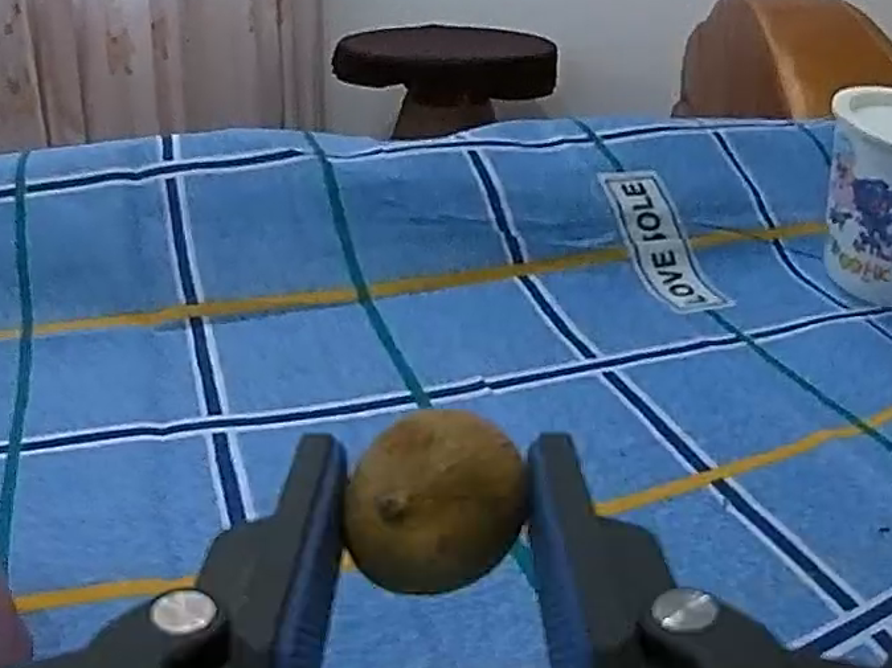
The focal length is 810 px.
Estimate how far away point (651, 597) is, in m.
0.081
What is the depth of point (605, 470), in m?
0.262
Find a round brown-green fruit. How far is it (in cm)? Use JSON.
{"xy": [432, 511], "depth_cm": 10.3}
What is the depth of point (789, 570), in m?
0.211
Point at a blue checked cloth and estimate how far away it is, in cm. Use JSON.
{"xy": [94, 344], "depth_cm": 32.2}
